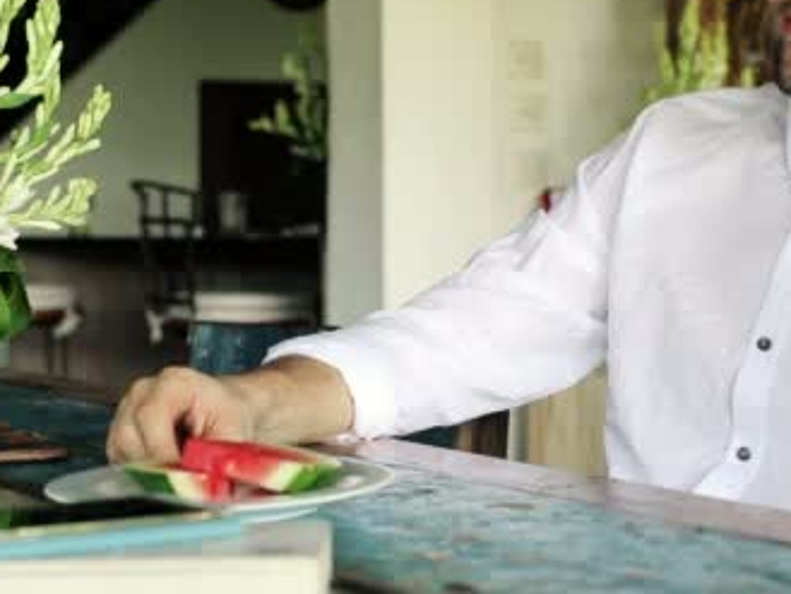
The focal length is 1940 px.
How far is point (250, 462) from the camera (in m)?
1.278
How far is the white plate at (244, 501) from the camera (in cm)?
129.3
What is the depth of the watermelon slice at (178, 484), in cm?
129.5
